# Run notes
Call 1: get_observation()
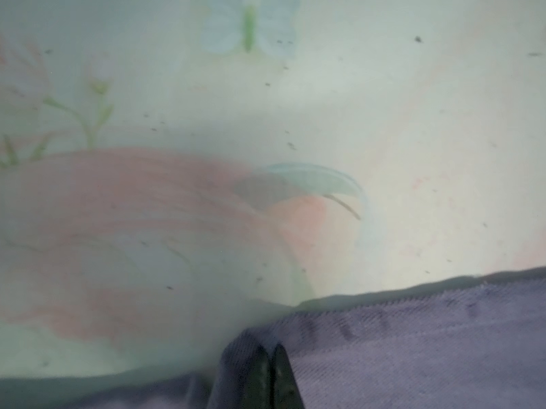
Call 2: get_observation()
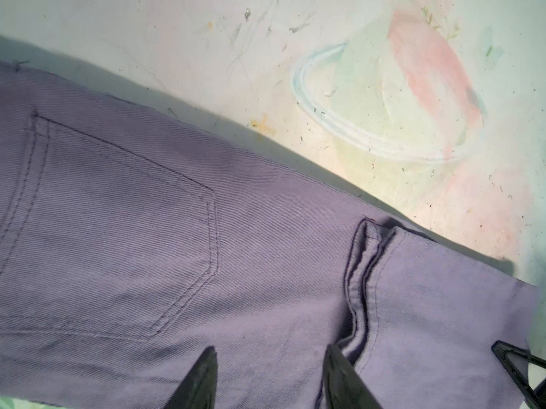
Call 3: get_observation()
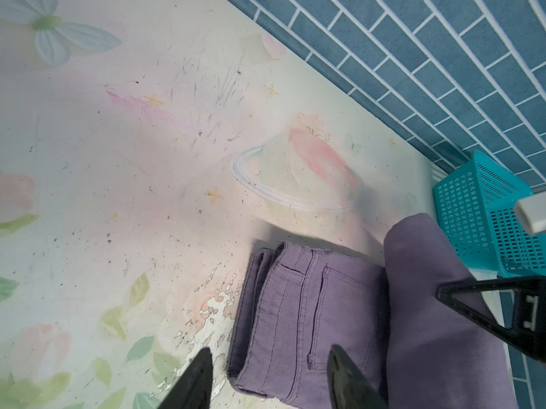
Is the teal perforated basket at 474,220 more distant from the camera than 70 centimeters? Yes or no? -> No.
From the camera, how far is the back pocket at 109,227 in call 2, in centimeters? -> The image puts the back pocket at 109,227 in call 2 at a depth of 15.4 centimeters.
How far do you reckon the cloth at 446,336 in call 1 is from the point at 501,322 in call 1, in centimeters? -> The segment joining the cloth at 446,336 in call 1 and the point at 501,322 in call 1 has a length of 2.5 centimeters.
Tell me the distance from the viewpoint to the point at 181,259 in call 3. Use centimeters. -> From the lens, the point at 181,259 in call 3 is about 26.1 centimeters away.
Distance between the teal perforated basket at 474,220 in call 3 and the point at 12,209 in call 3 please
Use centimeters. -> The teal perforated basket at 474,220 in call 3 and the point at 12,209 in call 3 are 71.2 centimeters apart.
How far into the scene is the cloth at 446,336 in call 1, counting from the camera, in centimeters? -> The camera is separated from the cloth at 446,336 in call 1 by 9.8 centimeters.
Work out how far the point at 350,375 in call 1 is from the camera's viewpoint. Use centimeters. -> The depth of the point at 350,375 in call 1 is 9.7 centimeters.
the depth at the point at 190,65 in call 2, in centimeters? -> Seen from the camera, the point at 190,65 in call 2 lies at a depth of 18.2 centimeters.
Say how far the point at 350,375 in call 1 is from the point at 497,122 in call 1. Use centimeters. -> The distance separating the point at 350,375 in call 1 and the point at 497,122 in call 1 is roughly 12.2 centimeters.
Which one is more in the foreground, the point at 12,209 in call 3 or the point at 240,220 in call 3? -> Comparing how far the point at 12,209 in call 3 and the point at 240,220 in call 3 are from the camera, the nearer is the point at 12,209 in call 3.
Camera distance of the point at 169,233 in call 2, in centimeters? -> Looking through the camera, the point at 169,233 in call 2 is about 16.5 centimeters away.
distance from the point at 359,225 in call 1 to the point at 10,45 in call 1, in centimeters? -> The point at 359,225 in call 1 and the point at 10,45 in call 1 are 15.7 centimeters apart.
